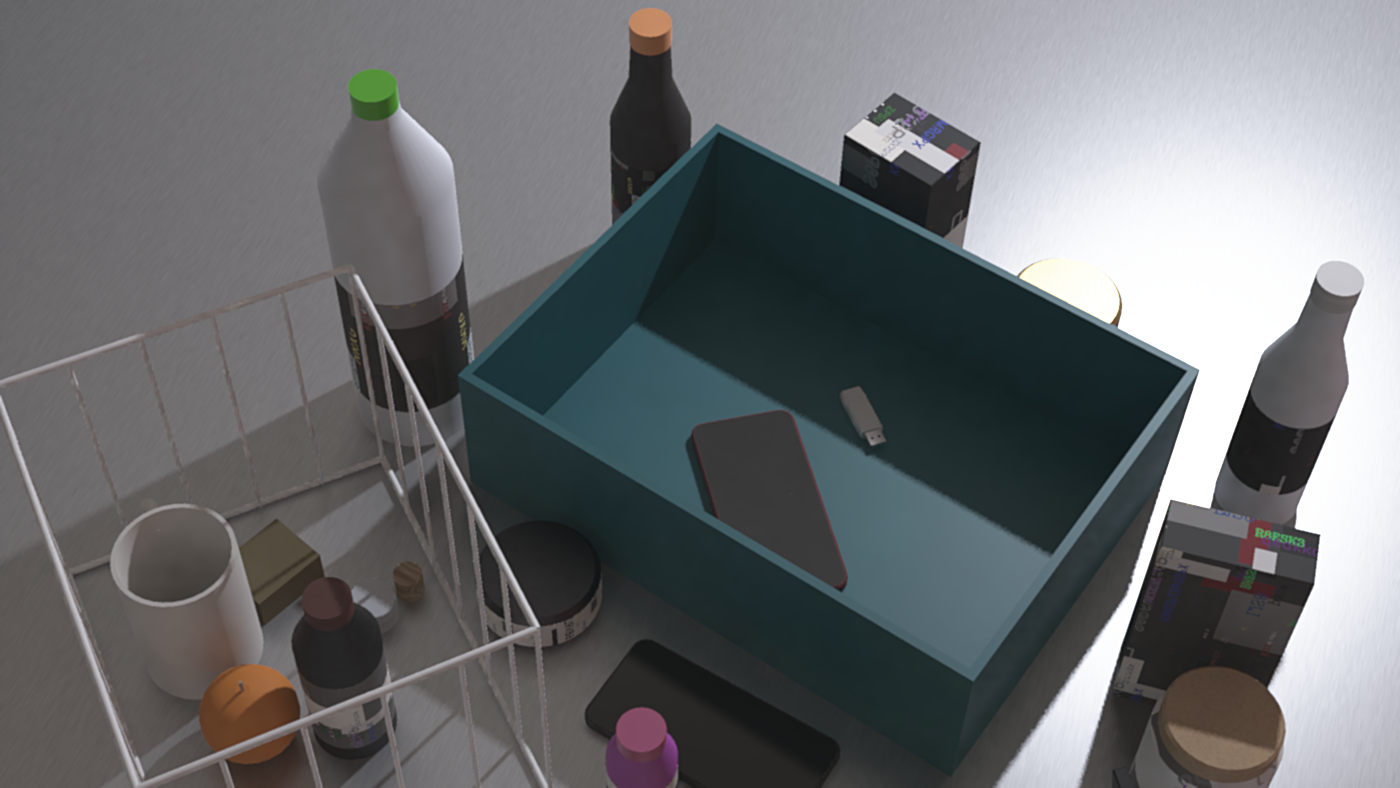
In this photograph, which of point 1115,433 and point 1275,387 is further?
point 1115,433

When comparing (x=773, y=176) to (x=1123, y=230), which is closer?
(x=773, y=176)

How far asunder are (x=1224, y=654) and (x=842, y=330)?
40.4cm

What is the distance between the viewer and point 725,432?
4.862 feet

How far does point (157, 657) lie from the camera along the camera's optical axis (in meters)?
1.32

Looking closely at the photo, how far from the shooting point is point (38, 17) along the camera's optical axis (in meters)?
1.76

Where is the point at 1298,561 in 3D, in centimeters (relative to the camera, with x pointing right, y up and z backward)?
(35.7, -10.0, -122.4)

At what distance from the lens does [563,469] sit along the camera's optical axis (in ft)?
4.49

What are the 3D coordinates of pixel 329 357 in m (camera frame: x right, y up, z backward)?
(-0.277, 0.027, -1.534)

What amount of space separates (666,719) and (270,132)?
64.0 centimetres

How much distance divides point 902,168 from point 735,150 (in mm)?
127

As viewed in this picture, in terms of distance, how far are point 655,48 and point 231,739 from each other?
0.55 metres

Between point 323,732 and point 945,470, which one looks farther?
point 945,470

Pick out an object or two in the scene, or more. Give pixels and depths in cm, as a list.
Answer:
- phone [769,490]: 145.0 cm

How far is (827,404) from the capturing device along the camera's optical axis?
151.0 cm

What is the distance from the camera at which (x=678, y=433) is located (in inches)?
58.70

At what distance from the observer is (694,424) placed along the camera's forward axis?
1.50m

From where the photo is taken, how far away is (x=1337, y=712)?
1.36 meters
